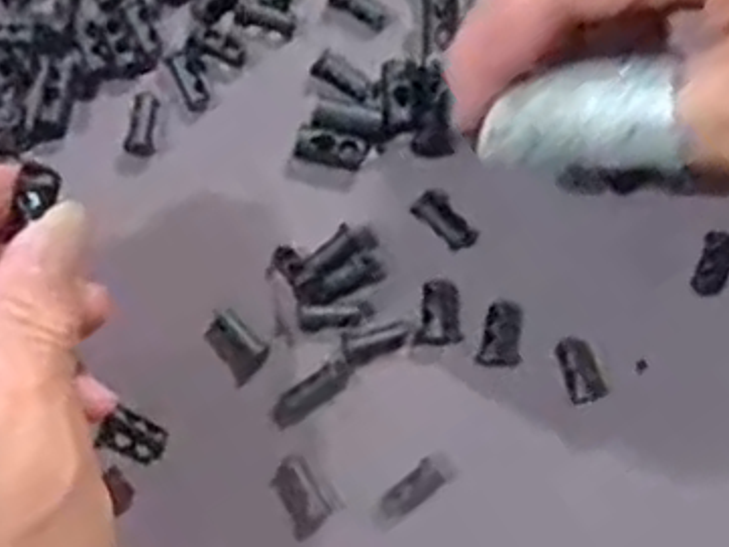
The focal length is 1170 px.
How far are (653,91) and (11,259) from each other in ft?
0.45

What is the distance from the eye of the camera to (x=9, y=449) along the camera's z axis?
0.21 m

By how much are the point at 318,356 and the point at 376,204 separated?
4.4cm

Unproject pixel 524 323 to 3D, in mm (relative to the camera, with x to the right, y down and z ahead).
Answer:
(41, 13, 308)

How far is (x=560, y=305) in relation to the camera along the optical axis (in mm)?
311

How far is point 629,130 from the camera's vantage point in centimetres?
25.9

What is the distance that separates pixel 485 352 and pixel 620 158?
0.220 feet

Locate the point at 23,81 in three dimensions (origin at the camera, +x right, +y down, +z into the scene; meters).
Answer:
(-0.090, -0.051, 0.305)

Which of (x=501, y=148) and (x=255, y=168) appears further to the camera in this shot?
(x=255, y=168)

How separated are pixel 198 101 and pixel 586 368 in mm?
123

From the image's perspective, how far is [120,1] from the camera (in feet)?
1.03

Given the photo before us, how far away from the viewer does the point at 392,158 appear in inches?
12.39

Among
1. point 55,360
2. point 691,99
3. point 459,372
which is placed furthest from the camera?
point 459,372

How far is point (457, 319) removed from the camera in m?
0.31

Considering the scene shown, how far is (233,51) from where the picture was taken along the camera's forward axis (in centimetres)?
31.7

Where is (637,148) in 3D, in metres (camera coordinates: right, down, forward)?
(0.058, -0.027, 0.260)

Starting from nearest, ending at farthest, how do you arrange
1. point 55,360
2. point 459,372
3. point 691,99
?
point 55,360 < point 691,99 < point 459,372

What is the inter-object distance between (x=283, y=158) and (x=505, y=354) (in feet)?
0.26

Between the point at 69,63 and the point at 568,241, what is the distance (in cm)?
14.0

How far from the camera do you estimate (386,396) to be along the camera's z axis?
302 mm

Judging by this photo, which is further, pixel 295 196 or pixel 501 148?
pixel 295 196

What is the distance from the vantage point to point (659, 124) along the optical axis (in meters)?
0.26
